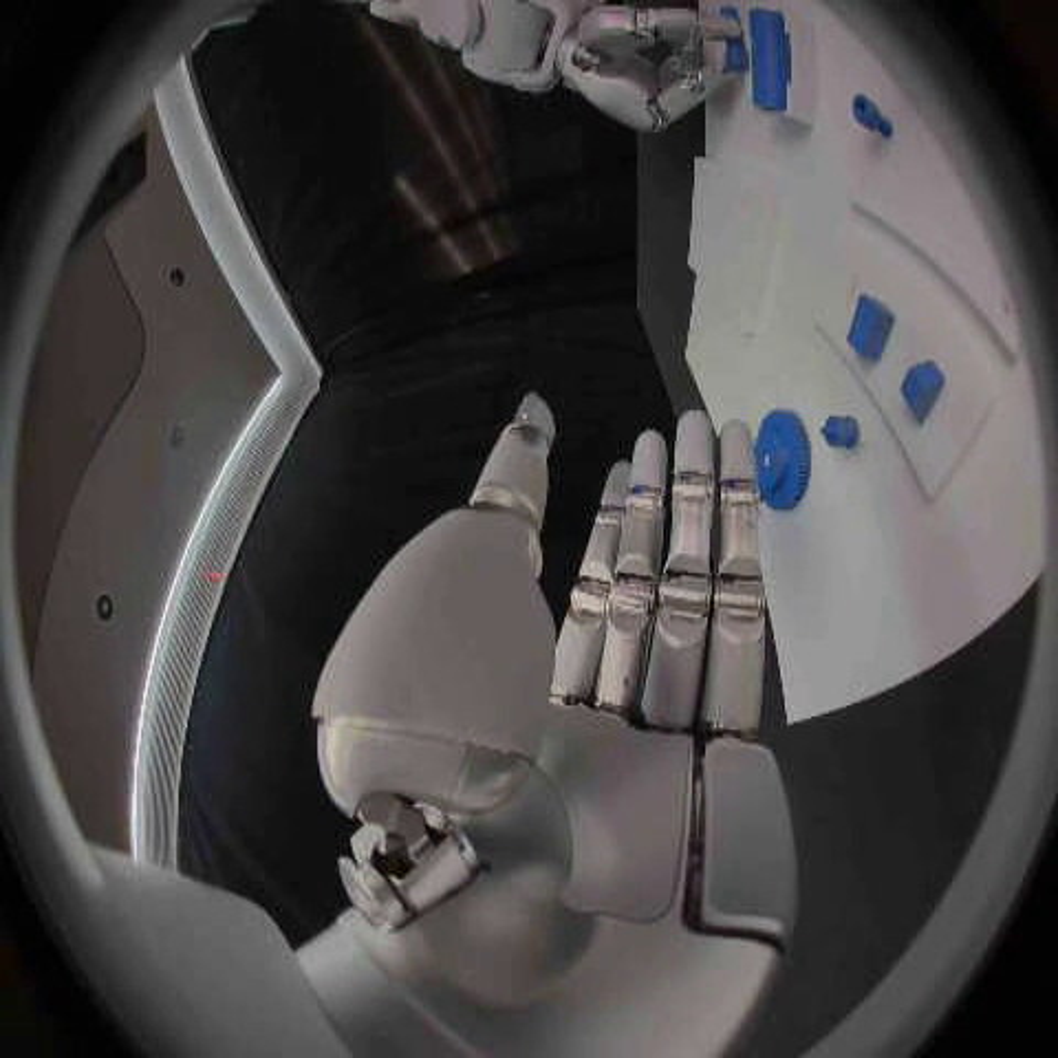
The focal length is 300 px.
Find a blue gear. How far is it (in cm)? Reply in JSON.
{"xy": [781, 461], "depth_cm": 16.2}
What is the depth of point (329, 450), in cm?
123.1
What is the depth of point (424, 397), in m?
1.207
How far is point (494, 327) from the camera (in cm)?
132.1
